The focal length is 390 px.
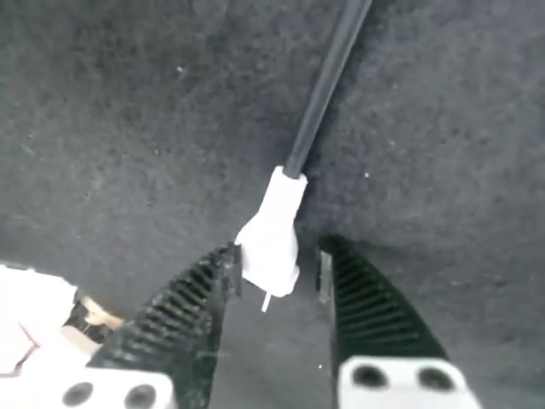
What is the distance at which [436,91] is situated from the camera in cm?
8.9

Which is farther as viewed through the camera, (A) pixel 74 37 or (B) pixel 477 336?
(B) pixel 477 336

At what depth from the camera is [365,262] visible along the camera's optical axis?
4.35 inches

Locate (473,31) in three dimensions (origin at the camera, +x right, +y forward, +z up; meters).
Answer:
(0.043, 0.081, 0.035)

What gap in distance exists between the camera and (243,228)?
12.5cm

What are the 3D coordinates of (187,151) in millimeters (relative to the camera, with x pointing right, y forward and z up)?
(-24, 115, 14)

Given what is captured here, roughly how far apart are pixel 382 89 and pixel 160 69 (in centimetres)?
5.7

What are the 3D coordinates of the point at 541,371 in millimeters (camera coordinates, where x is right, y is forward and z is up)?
(95, 133, -60)

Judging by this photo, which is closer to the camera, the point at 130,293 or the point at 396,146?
the point at 396,146

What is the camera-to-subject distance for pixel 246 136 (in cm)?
10.8

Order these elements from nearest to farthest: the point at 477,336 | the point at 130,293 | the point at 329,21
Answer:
the point at 329,21 < the point at 477,336 < the point at 130,293

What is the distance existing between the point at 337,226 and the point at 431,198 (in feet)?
0.090

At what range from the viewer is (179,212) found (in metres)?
0.130

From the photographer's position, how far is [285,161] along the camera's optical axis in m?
0.109

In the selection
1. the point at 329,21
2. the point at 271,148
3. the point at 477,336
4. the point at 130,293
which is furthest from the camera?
the point at 130,293

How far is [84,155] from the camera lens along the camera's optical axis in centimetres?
12.6

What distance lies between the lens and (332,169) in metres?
0.107

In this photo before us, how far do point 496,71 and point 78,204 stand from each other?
134 mm

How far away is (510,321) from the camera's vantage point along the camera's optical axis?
0.404 feet

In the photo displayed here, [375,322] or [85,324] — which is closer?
[375,322]

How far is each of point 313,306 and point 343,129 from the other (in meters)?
0.071

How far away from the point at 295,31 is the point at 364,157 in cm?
3.6

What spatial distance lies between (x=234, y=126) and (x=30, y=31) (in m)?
0.061
